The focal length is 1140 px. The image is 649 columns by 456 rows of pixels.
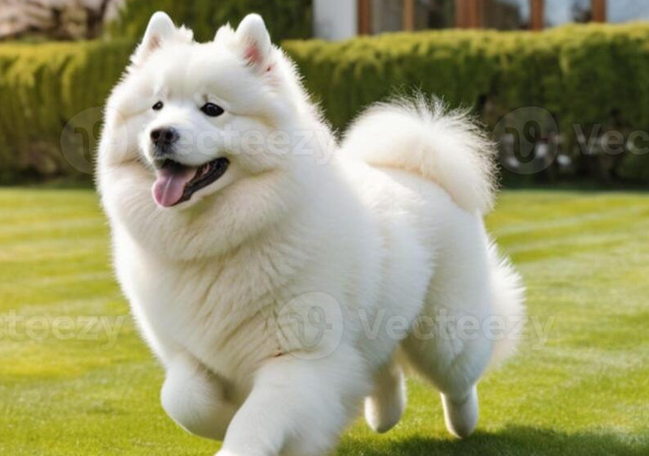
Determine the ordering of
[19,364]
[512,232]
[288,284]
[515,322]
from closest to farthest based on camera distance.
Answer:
[288,284] → [515,322] → [19,364] → [512,232]

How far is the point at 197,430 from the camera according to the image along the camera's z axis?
12.2 feet

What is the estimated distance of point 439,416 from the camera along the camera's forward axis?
16.4 feet

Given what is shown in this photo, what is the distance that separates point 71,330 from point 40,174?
35.6 ft

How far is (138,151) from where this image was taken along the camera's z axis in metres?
3.71

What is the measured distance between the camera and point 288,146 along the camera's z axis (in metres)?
3.70

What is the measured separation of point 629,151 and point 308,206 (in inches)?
411

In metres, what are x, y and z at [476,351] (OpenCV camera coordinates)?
(0.57, 0.46, 4.30)

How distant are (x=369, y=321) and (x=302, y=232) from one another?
1.29ft

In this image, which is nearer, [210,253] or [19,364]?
[210,253]

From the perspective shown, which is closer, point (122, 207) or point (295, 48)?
point (122, 207)

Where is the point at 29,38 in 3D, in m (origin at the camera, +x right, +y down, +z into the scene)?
(-5.90, -3.79, 22.69)

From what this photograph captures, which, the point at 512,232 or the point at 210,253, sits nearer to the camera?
the point at 210,253

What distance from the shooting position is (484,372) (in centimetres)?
450

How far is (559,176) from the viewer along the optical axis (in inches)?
567

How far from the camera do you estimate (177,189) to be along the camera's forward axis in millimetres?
3552

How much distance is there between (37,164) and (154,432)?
13.1 meters

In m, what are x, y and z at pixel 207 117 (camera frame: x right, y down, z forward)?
(-0.37, -0.35, 3.62)

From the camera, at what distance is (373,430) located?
472cm

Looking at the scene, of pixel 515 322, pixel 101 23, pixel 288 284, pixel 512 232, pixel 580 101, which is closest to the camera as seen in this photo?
pixel 288 284

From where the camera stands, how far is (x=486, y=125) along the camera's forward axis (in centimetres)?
1393

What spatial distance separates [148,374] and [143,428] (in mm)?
1101

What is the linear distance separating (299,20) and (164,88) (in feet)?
43.7
